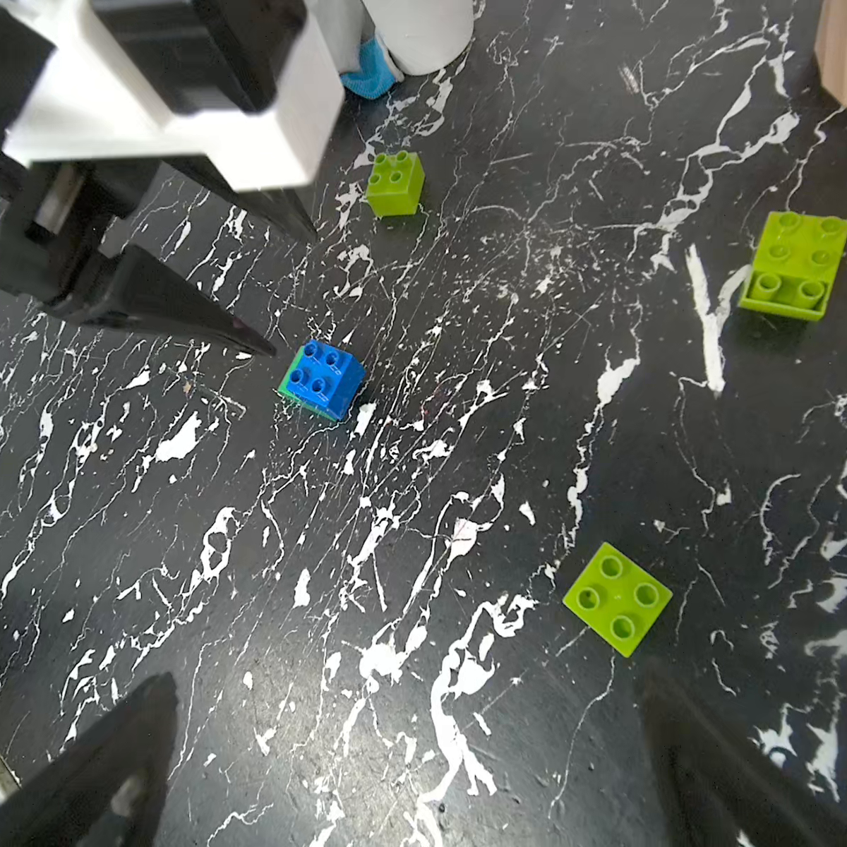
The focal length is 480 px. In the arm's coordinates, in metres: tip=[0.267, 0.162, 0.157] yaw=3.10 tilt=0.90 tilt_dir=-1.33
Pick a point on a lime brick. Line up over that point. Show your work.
Lime brick: at (397, 183)
Going straight down, the gripper lands at: (517, 665)
Gap right in the picture ~ -0.055 m
Gap up in the picture ~ 0.273 m
Picture right, in the arm's axes = (cos(yaw), sin(yaw)) = (cos(3.10), sin(3.10)) = (-0.999, 0.042)
Picture up, in the arm's axes = (-sin(yaw), cos(yaw)) = (-0.042, -0.999)
Move = gap right * picture right + gap up * picture up = -0.055 * (-0.999, 0.042) + 0.273 * (-0.042, -0.999) = (0.043, -0.275) m
Target = tip + move = (0.267, 0.162) + (0.043, -0.275) = (0.310, -0.113) m
Distance to move = sqrt(0.043**2 + (-0.275)**2) = 0.278 m
Lined up to begin with (within 0.02 m)? 0.278 >= 0.02, so no
